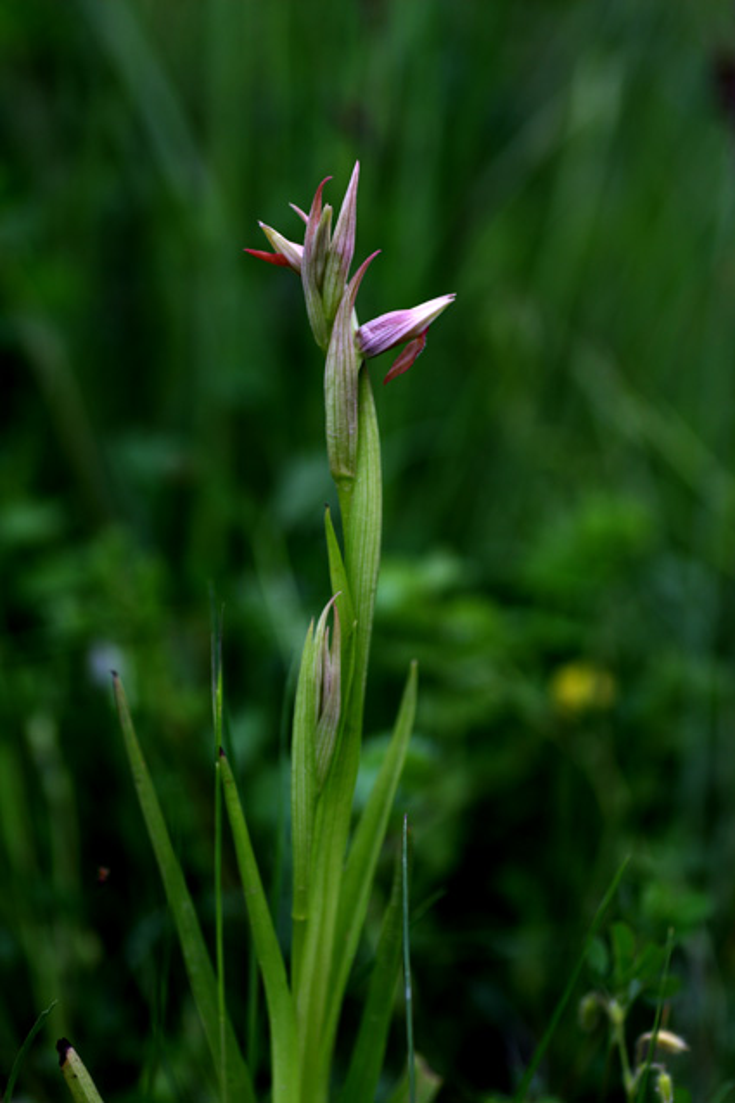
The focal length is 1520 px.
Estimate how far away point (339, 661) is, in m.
0.271
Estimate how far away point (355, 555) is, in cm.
27.2
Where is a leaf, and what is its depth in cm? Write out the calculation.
Position in the image: (369, 849)
Edge pixels: (327, 1036), (414, 663)
Apparent size = √((414 − 327)² + (1036 − 663)²) = 383 px
Actual size ≈ 7.3 cm
Depth = focal length × actual size / apparent size = 1520 × 7.3 / 383 = 29.0 cm
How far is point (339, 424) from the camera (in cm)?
27.0
